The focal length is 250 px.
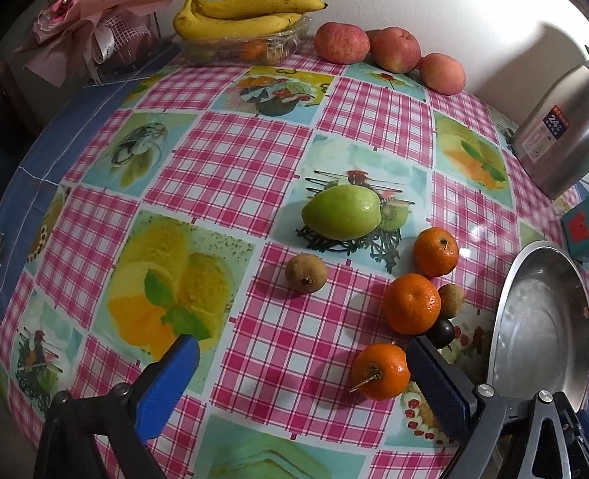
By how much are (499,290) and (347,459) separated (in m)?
0.194

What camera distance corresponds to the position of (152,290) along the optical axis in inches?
6.55

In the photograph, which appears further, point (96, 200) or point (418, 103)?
point (418, 103)

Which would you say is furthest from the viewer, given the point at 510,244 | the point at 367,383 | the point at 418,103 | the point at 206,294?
the point at 418,103

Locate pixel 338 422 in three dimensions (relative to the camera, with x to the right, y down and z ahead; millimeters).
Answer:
(30, 122, 133)

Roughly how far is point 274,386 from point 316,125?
232 millimetres

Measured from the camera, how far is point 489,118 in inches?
11.02

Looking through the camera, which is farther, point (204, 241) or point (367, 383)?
point (204, 241)

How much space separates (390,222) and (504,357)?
0.546 feet

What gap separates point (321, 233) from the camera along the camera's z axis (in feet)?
0.556

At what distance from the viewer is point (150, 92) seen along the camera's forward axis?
27.1 centimetres

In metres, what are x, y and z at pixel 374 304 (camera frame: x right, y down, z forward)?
(0.057, 0.046, 0.167)

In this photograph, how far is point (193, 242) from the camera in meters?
0.182

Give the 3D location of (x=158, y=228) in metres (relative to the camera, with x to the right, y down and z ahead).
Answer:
(-0.114, -0.011, 0.187)

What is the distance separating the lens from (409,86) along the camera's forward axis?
284 millimetres

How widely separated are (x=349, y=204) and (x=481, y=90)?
1.313ft

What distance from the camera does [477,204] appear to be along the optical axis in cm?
20.5

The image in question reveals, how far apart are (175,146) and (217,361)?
20.5 cm

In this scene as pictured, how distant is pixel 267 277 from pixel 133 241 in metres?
0.123

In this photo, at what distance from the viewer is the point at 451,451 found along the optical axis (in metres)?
0.115

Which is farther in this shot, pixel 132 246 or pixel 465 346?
pixel 132 246

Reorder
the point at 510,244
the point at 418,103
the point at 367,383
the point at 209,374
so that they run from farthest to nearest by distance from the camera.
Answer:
the point at 418,103 > the point at 510,244 > the point at 209,374 > the point at 367,383

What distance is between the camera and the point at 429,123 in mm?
245
